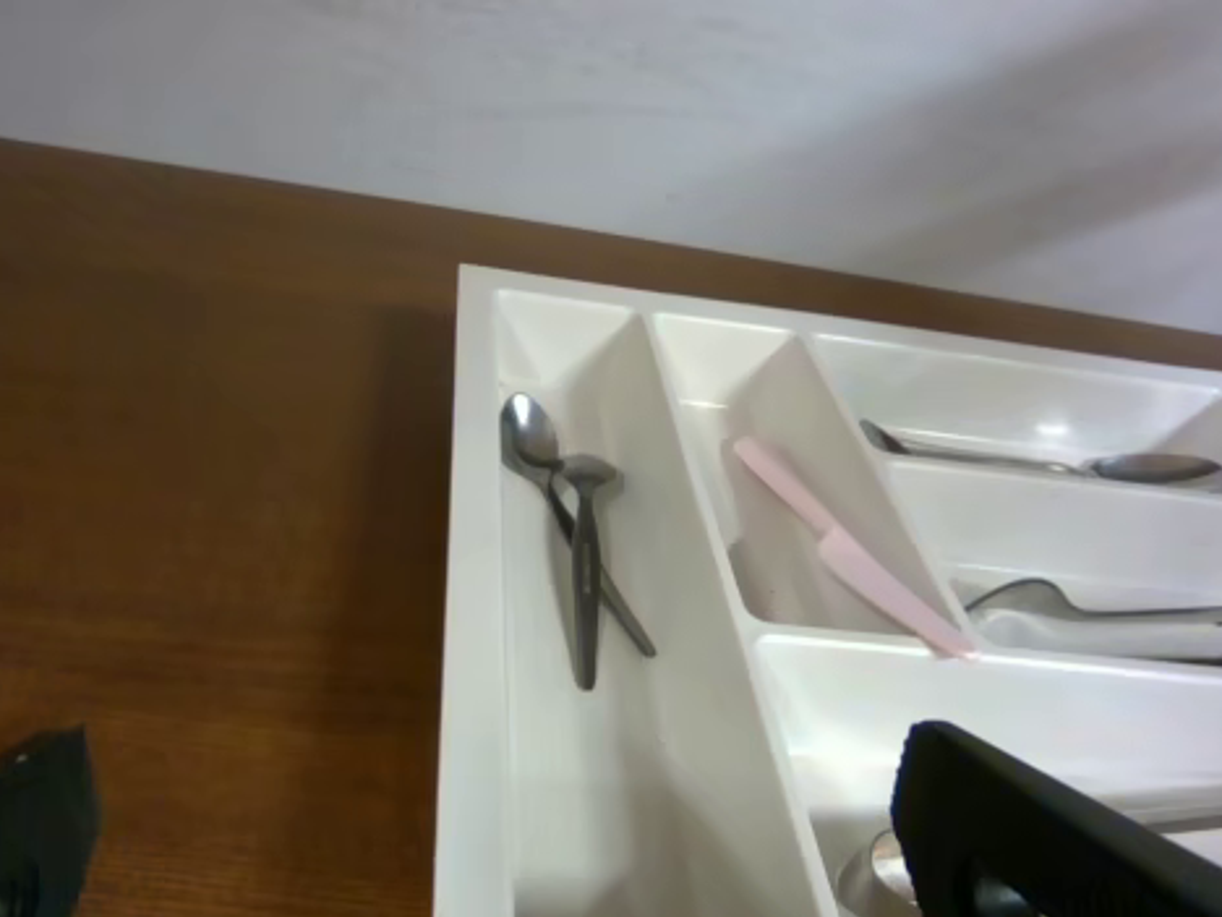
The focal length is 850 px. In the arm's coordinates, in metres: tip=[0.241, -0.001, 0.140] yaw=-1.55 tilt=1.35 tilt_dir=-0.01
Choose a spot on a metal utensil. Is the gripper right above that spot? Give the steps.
Metal utensil: at (1030, 596)
Going straight down, the gripper lands: below the picture
Gap right in the picture: about 0.242 m
Gap up in the picture: about 0.186 m
Picture right, in the arm's axes = (cos(yaw), sin(yaw)) = (cos(-1.55), sin(-1.55)) = (0.021, -1.000)
Picture up, in the arm's axes = (-sin(yaw), cos(yaw)) = (1.000, 0.021)
Move = gap right * picture right + gap up * picture up = 0.242 * (0.021, -1.000) + 0.186 * (1.000, 0.021) = (0.191, -0.238) m
Goal = tip + move = (0.241, -0.001) + (0.191, -0.238) = (0.432, -0.239) m
Distance to move = sqrt(0.191^2 + (-0.238)^2) = 0.305 m
Lined up (within 0.02 m)? 0.305 >= 0.02, so no
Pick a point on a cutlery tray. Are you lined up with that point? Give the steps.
Cutlery tray: at (664, 800)
Going straight down, the gripper lands: below the picture
Gap right in the picture: about 0.079 m
Gap up in the picture: about 0.092 m
Picture right, in the arm's axes = (cos(yaw), sin(yaw)) = (cos(-1.55), sin(-1.55)) = (0.021, -1.000)
Picture up, in the arm's axes = (-sin(yaw), cos(yaw)) = (1.000, 0.021)
Move = gap right * picture right + gap up * picture up = 0.079 * (0.021, -1.000) + 0.092 * (1.000, 0.021) = (0.094, -0.077) m
Goal = tip + move = (0.241, -0.001) + (0.094, -0.077) = (0.335, -0.078) m
Distance to move = sqrt(0.094^2 + (-0.077)^2) = 0.122 m
Lined up (within 0.02 m)? 0.122 >= 0.02, so no
